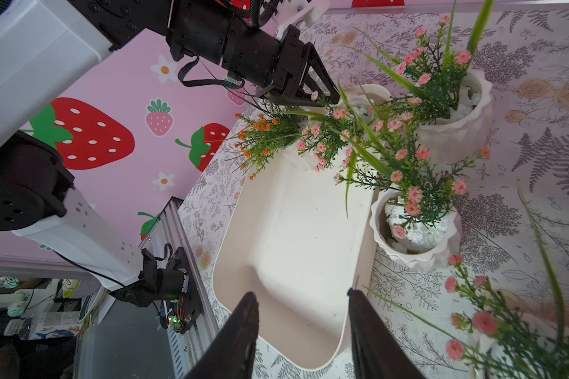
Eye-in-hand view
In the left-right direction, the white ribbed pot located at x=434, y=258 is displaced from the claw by 132 millimeters to the right.
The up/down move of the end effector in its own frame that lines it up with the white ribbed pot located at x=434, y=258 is 71 millimeters down.
